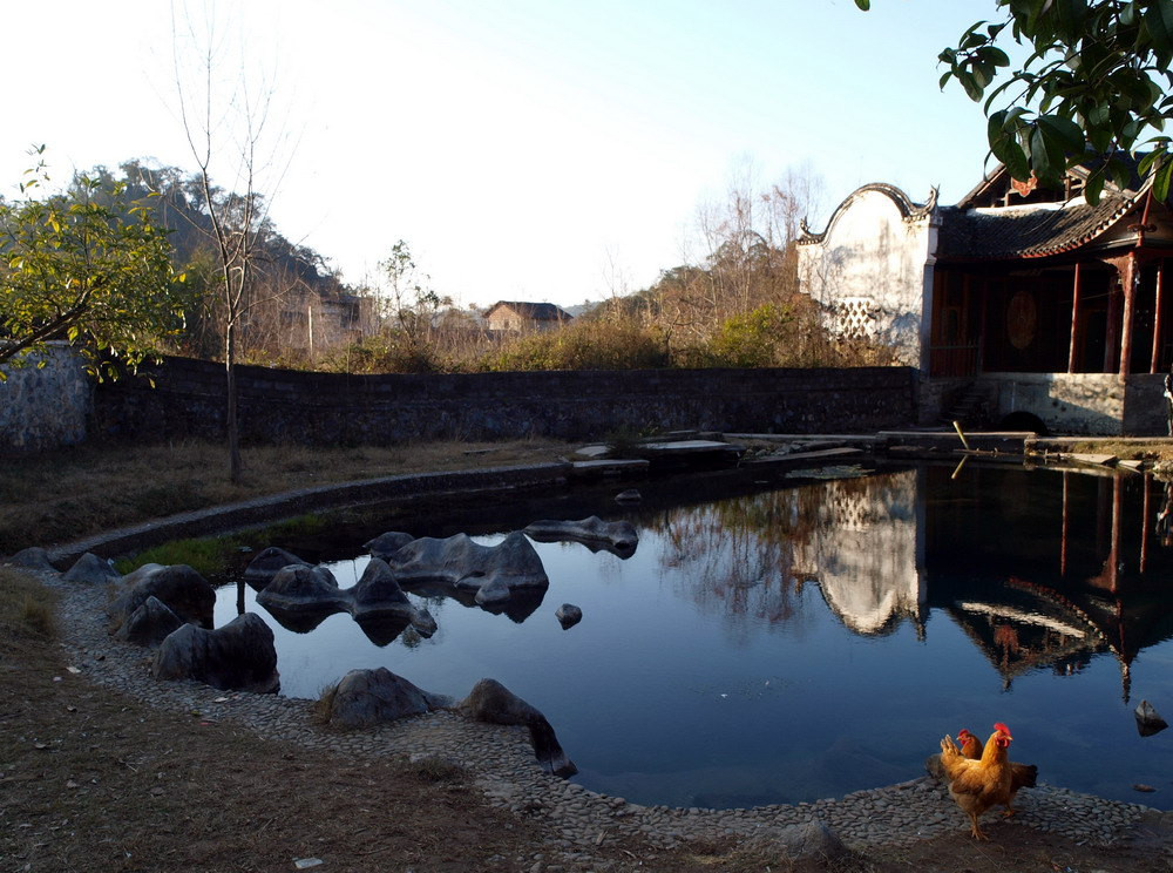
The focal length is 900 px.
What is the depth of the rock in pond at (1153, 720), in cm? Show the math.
Endpoints: (1141, 700), (1166, 729)
True size ~ 21.9 cm
Size in the image = sqrt((1166 - 1141)**2 + (729 - 700)**2) = 38 px
Depth = focal length * true size / size in the image = 900 * 21.9 / 38 = 518.7 cm
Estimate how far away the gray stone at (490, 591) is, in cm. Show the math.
Endpoints: (475, 595), (511, 595)
True size ~ 32.5 cm
Size in the image = 511 - 475 = 36 px
Depth = focal length * true size / size in the image = 900 * 32.5 / 36 = 812.5 cm
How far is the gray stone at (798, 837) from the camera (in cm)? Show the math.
Endpoints: (750, 840), (842, 841)
True size ~ 33.9 cm
Size in the image = sqrt((842 - 750)**2 + (841 - 840)**2) = 92 px
Depth = focal length * true size / size in the image = 900 * 33.9 / 92 = 331.6 cm
